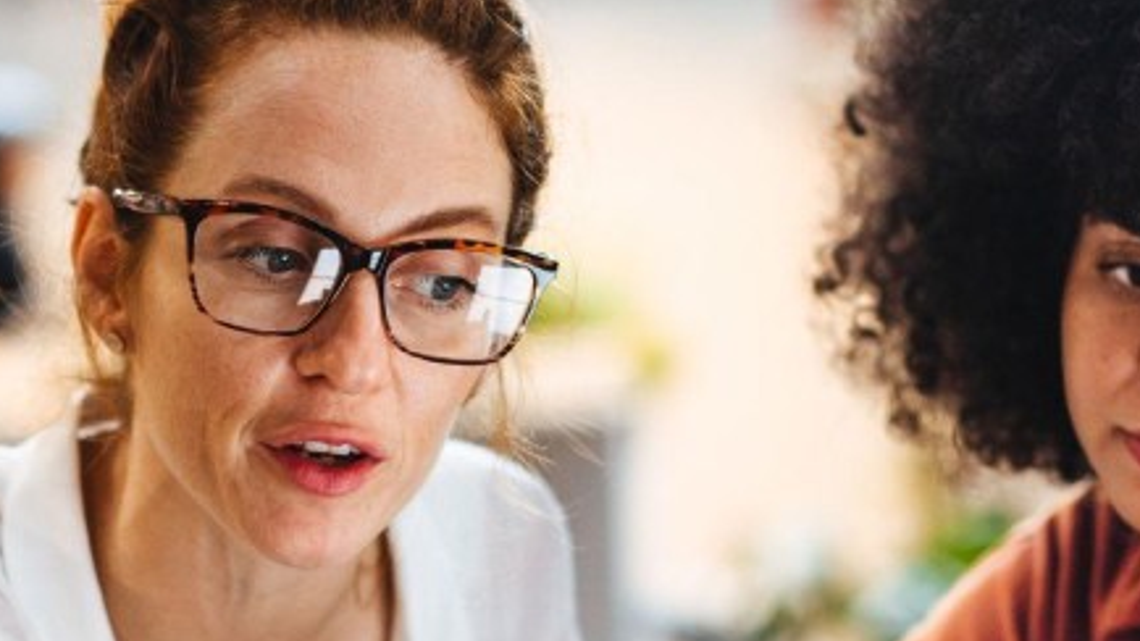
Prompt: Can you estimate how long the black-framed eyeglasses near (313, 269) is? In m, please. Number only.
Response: 0.16

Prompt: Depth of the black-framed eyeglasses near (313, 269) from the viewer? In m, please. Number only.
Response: 1.47

